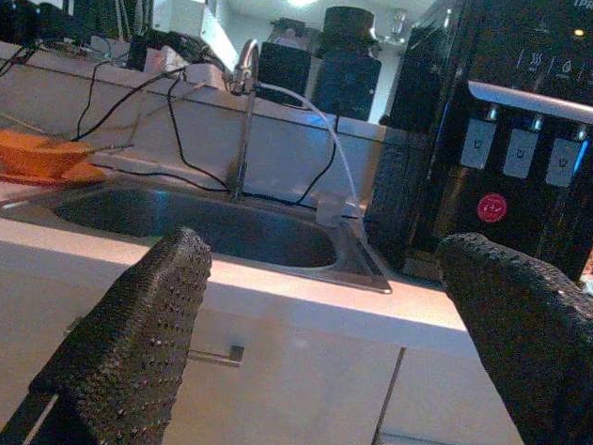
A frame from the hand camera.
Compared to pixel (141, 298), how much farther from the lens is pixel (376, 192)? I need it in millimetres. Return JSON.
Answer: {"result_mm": 680}
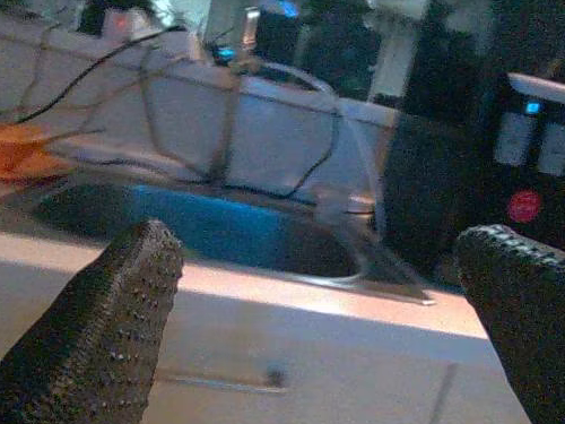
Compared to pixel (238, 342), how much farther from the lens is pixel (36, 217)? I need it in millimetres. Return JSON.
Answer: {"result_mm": 146}
